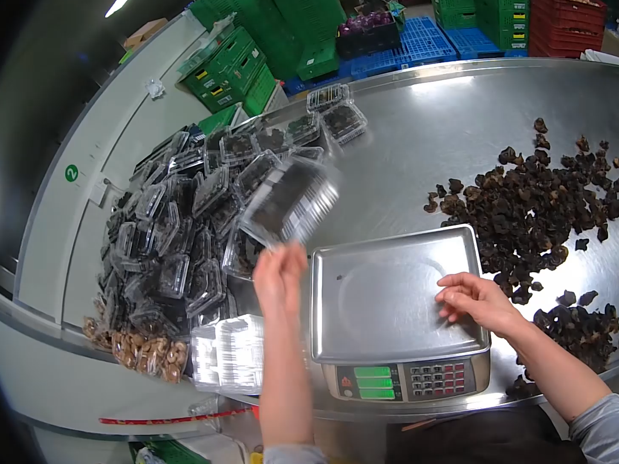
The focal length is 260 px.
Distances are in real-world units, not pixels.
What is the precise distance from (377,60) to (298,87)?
0.962 meters

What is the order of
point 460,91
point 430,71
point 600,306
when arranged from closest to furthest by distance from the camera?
point 600,306 < point 460,91 < point 430,71

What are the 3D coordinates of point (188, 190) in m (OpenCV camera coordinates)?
(-0.469, -0.152, 0.917)

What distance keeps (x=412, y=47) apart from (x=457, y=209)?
2.619m

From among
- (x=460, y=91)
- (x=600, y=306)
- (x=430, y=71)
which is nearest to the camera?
(x=600, y=306)

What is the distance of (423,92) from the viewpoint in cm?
80.7

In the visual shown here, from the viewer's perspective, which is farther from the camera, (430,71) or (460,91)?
(430,71)

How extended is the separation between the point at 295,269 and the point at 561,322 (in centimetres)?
56.3

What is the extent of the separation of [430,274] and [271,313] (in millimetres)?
291

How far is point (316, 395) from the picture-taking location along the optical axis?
64.6 centimetres

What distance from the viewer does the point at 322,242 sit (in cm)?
69.8

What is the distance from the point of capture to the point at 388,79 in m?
0.896

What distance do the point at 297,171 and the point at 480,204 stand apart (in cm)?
41.4

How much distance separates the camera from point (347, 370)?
1.589 feet

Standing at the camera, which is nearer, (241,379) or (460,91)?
(241,379)

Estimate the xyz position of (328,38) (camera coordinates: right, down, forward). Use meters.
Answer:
(0.083, -2.124, 2.328)

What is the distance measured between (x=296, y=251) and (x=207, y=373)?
463mm

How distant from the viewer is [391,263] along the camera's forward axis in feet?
1.628

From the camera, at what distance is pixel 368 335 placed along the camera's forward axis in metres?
0.459

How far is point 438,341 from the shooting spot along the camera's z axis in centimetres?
39.1

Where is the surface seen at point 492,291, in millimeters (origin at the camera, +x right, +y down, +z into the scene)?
(241, 83, 284)

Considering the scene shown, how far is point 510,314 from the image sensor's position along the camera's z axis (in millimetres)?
255
